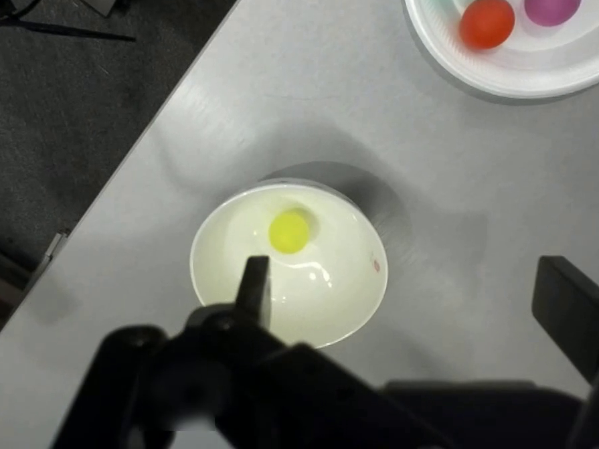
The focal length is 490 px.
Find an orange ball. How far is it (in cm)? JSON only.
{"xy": [488, 22], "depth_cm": 37.4}
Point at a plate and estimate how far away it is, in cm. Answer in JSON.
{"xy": [583, 67], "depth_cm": 39.8}
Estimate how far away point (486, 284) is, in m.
0.52
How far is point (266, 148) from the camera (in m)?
0.46
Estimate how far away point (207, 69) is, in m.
0.43
